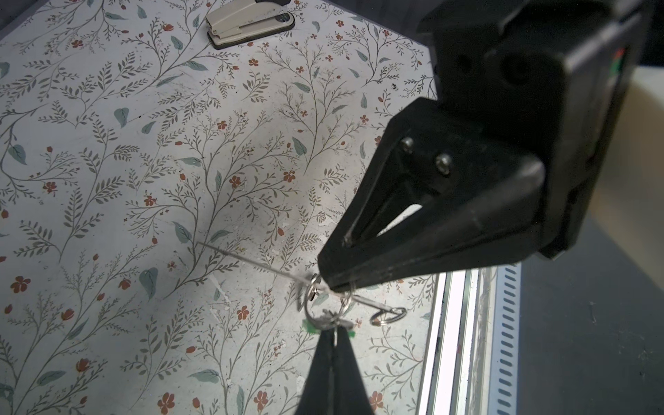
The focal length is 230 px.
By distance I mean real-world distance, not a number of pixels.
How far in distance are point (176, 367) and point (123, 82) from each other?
0.38 meters

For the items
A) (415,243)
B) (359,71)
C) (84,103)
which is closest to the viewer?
(415,243)

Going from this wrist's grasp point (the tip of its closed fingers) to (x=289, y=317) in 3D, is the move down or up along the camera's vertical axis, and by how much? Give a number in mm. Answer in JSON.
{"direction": "down", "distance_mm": 76}

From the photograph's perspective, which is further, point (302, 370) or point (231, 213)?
point (231, 213)

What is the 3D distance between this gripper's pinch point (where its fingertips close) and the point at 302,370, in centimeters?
22.1

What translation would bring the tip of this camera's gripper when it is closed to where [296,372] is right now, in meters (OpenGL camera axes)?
(-0.041, -0.128, -0.177)

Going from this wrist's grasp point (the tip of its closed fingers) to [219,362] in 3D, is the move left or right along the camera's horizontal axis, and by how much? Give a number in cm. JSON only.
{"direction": "left", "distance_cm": 12.6}

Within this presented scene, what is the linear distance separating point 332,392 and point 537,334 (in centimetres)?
41.8

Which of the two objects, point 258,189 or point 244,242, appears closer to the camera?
point 244,242

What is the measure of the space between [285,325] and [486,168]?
0.28m

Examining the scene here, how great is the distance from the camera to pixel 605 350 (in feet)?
1.13

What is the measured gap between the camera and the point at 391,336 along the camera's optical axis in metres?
0.30

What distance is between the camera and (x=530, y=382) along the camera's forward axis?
312 millimetres

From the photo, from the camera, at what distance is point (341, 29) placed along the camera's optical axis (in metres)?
0.46

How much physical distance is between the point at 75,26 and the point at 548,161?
601 millimetres

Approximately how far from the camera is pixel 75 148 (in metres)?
0.31

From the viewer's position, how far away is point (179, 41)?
386 mm

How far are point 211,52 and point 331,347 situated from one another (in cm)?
46.9

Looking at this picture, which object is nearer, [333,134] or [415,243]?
[415,243]

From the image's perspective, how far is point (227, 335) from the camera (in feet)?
0.89

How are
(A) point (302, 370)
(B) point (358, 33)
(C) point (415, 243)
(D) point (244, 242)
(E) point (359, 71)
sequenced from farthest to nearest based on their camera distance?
1. (B) point (358, 33)
2. (E) point (359, 71)
3. (D) point (244, 242)
4. (A) point (302, 370)
5. (C) point (415, 243)

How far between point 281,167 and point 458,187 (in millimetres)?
300

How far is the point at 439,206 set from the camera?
0.253 feet

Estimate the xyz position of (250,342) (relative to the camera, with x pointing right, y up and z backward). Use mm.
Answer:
(-96, -147, -272)

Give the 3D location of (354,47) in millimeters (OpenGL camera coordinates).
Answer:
(43, 290, -451)

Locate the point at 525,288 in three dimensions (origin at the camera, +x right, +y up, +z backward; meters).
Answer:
(0.294, -0.115, -0.353)

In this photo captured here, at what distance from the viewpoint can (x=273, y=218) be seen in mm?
322
